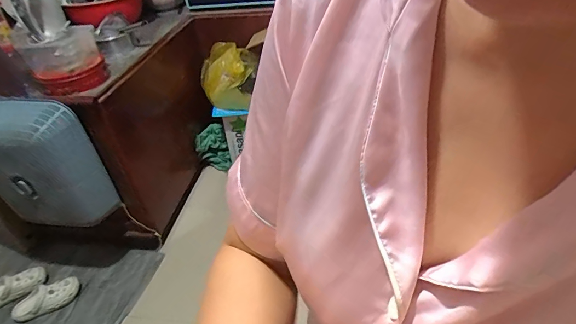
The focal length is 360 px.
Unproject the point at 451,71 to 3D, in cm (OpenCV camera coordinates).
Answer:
(7.9, -4.4, 17.5)

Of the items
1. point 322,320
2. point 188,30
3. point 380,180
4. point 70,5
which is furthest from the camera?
point 188,30

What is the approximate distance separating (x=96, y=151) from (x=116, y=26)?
1.792 ft

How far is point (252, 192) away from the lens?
0.941 feet

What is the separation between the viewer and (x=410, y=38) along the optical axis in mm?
172

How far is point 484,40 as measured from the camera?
0.527 ft

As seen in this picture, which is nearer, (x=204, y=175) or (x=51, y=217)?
(x=51, y=217)

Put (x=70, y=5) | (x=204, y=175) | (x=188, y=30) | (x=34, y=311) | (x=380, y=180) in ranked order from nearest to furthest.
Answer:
(x=380, y=180), (x=70, y=5), (x=34, y=311), (x=188, y=30), (x=204, y=175)

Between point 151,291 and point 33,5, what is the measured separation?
1.122 metres

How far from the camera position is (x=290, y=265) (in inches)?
9.88

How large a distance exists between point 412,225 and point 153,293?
157.3 centimetres

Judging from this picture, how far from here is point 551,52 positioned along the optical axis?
14.3cm

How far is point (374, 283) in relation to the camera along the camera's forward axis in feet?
0.686

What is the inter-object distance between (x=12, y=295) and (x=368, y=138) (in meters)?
1.952

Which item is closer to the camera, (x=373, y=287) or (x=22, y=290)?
(x=373, y=287)

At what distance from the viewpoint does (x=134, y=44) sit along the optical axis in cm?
146.4

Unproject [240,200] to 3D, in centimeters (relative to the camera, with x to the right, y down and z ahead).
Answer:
(-3.9, 3.1, 29.7)

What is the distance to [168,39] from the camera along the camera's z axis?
1643mm

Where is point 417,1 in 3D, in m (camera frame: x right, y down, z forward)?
(0.060, -0.075, 0.168)

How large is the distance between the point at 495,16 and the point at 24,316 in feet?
6.188

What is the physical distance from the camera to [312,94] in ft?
0.729

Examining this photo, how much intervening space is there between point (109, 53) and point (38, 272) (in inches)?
40.47
